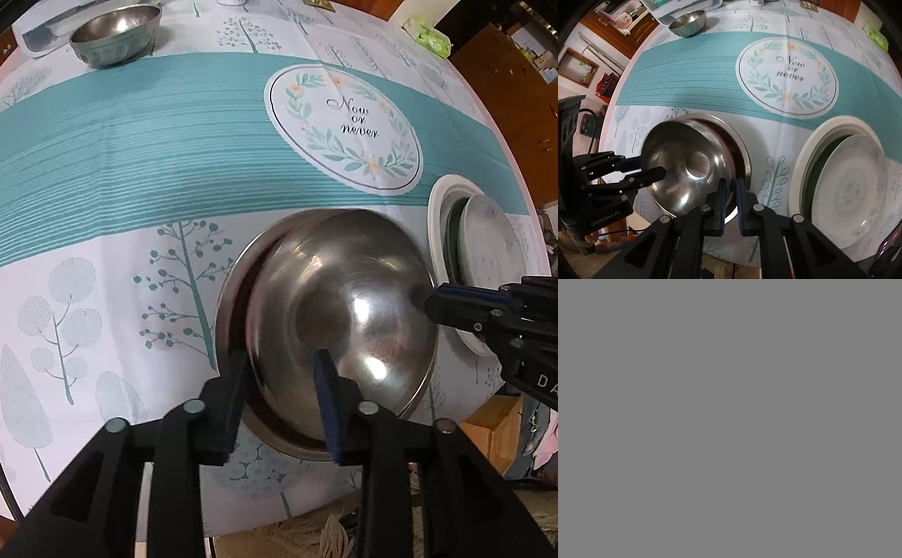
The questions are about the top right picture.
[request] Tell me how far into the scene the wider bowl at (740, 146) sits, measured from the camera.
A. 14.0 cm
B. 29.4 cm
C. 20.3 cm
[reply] A
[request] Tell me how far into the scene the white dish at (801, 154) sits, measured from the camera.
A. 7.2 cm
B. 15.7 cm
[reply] B
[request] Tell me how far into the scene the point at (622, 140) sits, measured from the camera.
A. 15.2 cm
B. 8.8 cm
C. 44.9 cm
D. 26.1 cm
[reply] D
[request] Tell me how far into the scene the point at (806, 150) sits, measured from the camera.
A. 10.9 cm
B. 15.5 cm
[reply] B
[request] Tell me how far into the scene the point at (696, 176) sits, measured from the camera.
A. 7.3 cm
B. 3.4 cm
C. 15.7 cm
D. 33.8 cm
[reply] C
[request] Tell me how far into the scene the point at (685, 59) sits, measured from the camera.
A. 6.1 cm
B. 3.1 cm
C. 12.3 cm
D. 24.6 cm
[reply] D
